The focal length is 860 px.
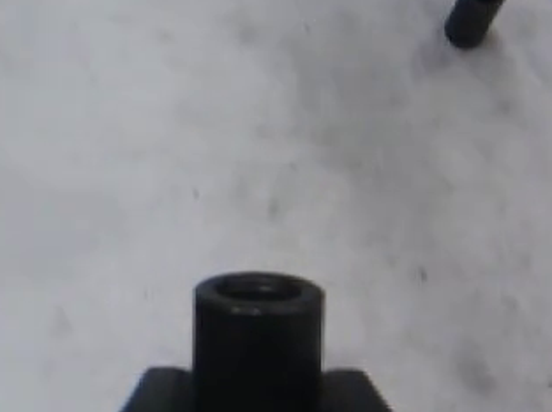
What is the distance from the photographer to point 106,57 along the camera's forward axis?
1.231 ft

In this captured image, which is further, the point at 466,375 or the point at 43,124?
the point at 43,124

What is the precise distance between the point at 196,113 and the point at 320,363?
0.868 ft

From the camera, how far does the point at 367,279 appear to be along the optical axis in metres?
0.351

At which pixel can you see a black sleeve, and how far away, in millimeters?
(254, 335), 109 millimeters

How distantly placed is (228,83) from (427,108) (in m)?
0.087

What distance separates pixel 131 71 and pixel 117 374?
13.0cm

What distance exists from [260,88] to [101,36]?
7.4 cm

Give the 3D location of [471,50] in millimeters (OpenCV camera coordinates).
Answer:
(87, -69, 384)

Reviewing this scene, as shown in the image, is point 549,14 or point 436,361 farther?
point 549,14

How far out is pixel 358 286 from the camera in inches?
13.76

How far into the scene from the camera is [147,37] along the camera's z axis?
379 millimetres

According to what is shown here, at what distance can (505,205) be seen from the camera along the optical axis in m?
0.362

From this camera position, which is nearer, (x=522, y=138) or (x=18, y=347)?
(x=18, y=347)

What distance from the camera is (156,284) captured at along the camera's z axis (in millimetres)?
347

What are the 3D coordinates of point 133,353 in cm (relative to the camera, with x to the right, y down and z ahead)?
(-5.6, 5.8, 33.9)

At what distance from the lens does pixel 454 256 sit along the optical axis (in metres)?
0.355

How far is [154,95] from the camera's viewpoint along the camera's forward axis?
0.371 m
